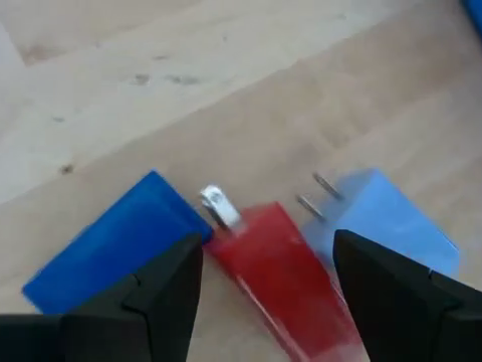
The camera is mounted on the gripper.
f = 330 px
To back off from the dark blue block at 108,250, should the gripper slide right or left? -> right
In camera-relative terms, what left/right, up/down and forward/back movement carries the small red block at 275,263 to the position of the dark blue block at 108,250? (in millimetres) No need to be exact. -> left: 57 mm, up: 4 mm and forward: 2 mm
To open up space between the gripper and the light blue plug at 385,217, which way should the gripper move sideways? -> left
